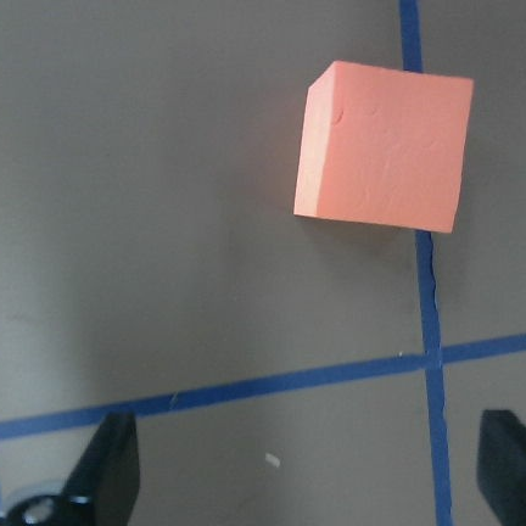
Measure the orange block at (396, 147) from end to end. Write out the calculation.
Actual size ≈ 7.5 cm
Opposite edges: (302, 136), (461, 156)
Size in the image = √((461 − 302)² + (156 − 136)²) = 160 px
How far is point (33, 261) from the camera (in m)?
0.284
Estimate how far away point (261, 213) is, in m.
0.291
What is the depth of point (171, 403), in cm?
30.3
